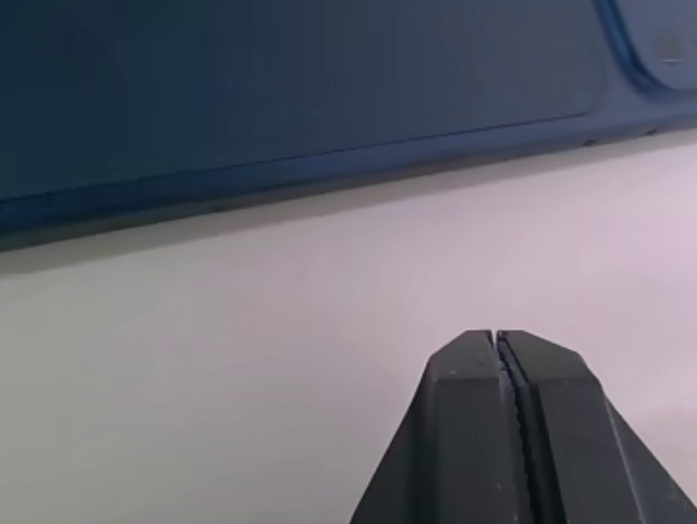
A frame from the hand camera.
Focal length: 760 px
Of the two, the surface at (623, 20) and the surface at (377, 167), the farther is the surface at (623, 20).
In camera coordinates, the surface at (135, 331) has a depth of 100 mm.
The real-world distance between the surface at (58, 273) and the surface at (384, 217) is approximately 46 mm.
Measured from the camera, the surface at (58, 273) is 98 mm away.
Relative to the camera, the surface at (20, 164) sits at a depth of 97 mm.
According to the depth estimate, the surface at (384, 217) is 115 mm from the camera.
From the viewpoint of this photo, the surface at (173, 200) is 103 mm away.
